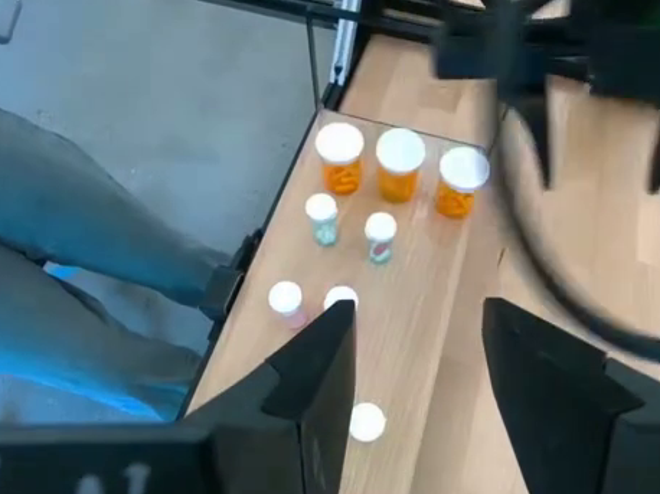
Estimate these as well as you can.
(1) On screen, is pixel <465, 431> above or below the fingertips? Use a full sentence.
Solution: In the picture, pixel <465, 431> is below the fingertips.
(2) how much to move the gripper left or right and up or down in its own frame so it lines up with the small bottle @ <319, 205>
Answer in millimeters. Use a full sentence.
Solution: It's 69 millimeters left and 61 millimeters down in the gripper's frame.
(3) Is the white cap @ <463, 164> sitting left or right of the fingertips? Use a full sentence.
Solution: Relative to the end effector, the white cap @ <463, 164> falls on the right.
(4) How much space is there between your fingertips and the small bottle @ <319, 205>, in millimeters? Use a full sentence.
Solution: Measured at the fingertips, my distance to the small bottle @ <319, 205> is 316 millimeters.
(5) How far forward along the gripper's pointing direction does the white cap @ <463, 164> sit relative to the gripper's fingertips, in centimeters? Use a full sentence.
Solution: The approach-axis offset between the TCP and the white cap @ <463, 164> is 33.2 centimeters.
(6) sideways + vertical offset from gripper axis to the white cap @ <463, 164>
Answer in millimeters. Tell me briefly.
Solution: Shift 62 millimeters right and 31 millimeters down.
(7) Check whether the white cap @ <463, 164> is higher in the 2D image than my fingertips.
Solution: Yes.
